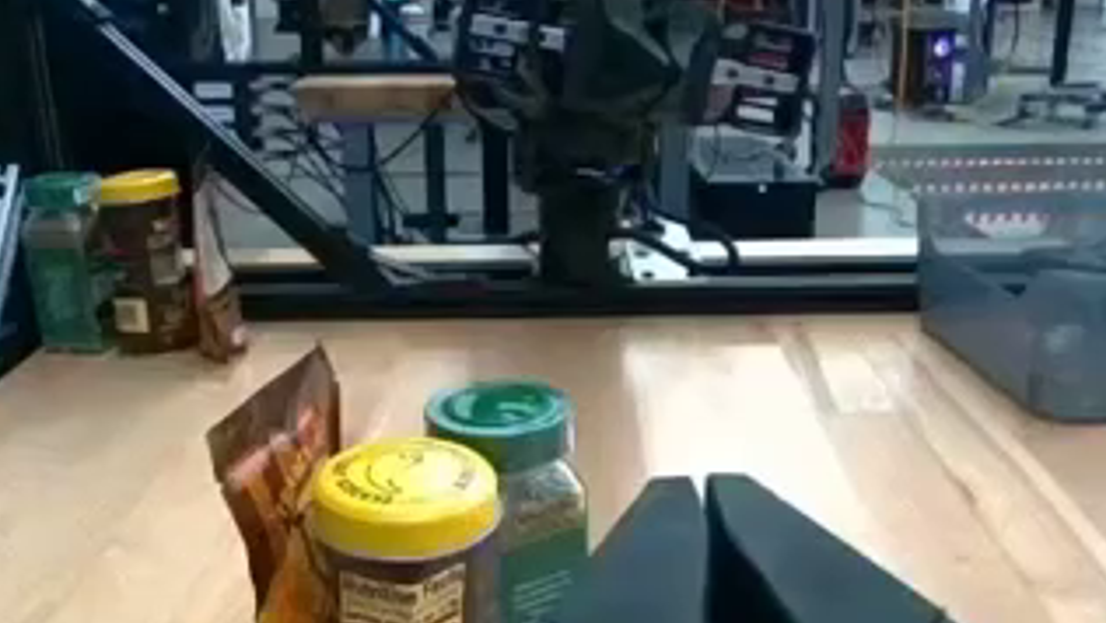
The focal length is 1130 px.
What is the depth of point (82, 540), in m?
0.48
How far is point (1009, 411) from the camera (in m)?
0.60
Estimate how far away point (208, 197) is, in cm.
73.5
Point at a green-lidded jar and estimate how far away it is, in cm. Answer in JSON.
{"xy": [68, 274], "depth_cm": 68.8}
